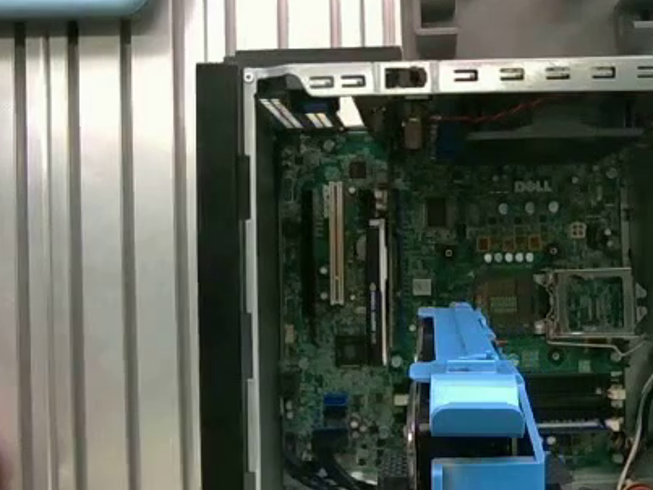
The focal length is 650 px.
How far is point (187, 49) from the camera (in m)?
0.48
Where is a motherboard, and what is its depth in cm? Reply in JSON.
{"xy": [388, 237], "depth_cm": 39.0}
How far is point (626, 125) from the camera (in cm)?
32.5
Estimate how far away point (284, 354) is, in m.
0.46
